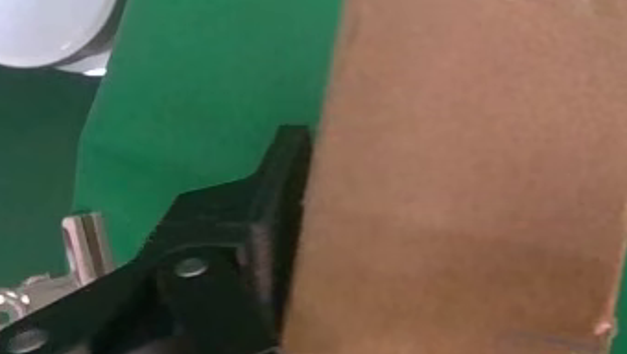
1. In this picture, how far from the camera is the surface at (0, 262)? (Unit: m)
Somewhere near 1.238 m.
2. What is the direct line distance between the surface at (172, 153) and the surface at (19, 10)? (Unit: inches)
It comes to 18.3 in.
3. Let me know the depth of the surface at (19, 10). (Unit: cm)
Looks like 81.2 cm.
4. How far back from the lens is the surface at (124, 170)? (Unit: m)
It's 0.428 m away.
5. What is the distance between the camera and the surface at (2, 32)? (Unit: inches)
That's 32.2 in.
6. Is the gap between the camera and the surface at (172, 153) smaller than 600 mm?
Yes.
